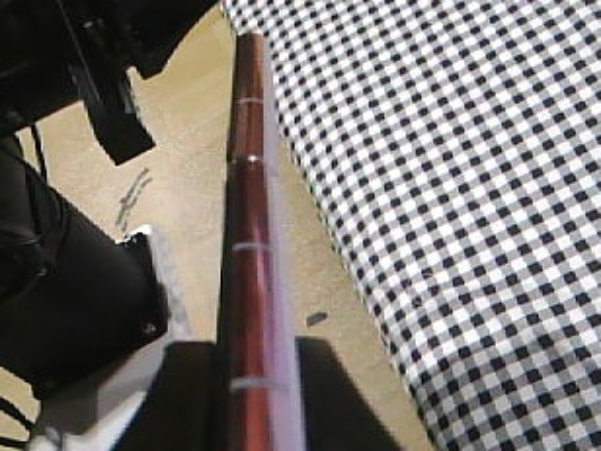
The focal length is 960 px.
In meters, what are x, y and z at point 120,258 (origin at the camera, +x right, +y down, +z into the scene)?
(-0.109, 0.020, 0.584)

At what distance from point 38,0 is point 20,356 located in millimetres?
230

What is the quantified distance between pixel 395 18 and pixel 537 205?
0.27m

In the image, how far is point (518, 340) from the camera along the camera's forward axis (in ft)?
2.40

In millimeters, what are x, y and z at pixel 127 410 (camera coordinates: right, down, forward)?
(-101, 108, 569)

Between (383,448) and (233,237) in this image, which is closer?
(383,448)

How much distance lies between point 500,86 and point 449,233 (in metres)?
0.15

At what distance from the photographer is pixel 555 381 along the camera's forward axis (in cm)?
70.9

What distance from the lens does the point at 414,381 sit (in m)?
0.77

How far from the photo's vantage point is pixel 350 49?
0.97 meters

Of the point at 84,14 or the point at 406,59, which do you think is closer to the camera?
the point at 84,14

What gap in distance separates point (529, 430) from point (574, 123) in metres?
0.26

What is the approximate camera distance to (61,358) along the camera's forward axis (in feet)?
1.88

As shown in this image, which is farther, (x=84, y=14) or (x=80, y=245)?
(x=80, y=245)

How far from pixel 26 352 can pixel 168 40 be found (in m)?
0.23

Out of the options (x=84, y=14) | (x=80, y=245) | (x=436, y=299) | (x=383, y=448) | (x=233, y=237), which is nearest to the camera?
(x=383, y=448)

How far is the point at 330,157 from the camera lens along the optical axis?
0.91m

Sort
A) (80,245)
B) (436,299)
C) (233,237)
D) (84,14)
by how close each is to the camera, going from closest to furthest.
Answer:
(233,237) → (84,14) → (80,245) → (436,299)

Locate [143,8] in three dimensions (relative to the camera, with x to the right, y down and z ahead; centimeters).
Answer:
(-6.7, -9.4, 41.1)

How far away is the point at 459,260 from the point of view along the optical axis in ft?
2.60

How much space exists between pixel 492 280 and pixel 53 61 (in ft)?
1.49

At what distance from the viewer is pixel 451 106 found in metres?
0.87

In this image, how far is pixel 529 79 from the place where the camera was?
85.1 centimetres
